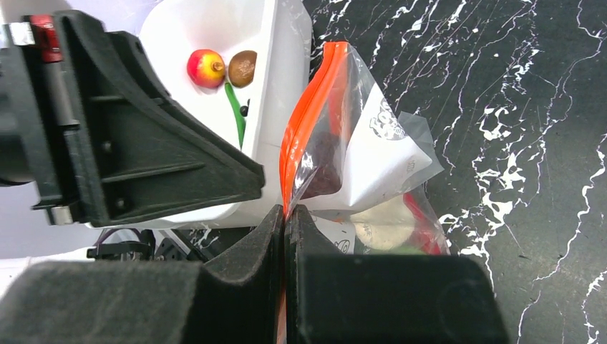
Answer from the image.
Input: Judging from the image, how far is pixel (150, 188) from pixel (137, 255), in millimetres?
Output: 303 mm.
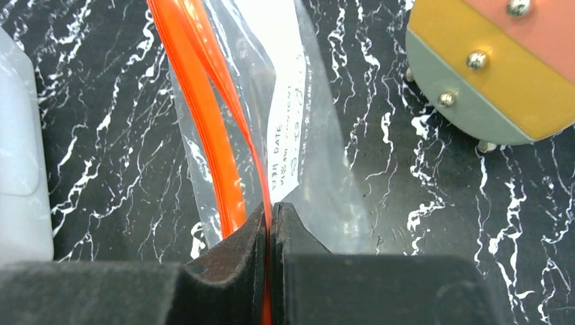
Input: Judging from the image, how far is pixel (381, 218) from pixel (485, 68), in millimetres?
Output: 218 mm.
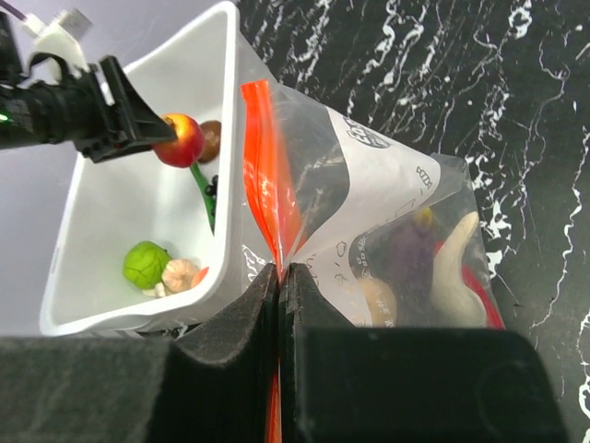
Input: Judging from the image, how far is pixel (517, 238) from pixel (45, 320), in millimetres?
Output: 546 mm.
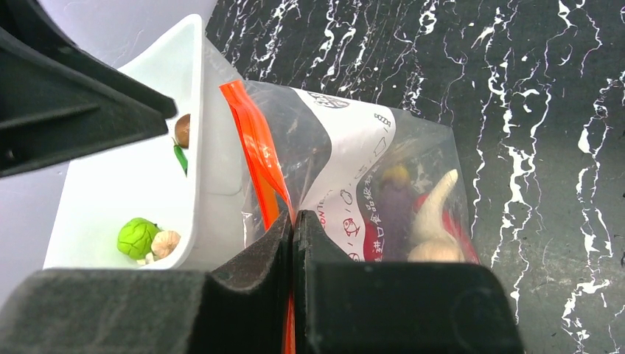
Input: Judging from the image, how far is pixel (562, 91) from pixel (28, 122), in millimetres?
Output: 449 mm.
